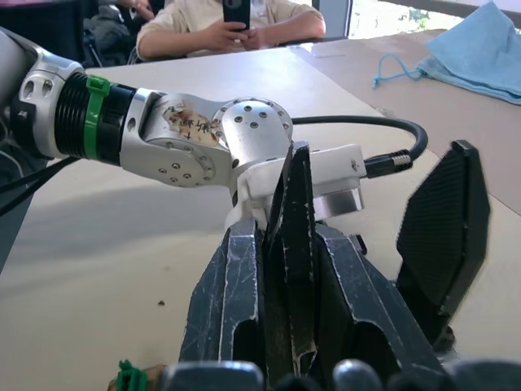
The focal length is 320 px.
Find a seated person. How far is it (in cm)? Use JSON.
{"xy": [192, 39], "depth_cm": 92.1}
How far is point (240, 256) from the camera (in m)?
0.071
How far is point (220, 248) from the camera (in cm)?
7.5
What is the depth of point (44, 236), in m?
0.241
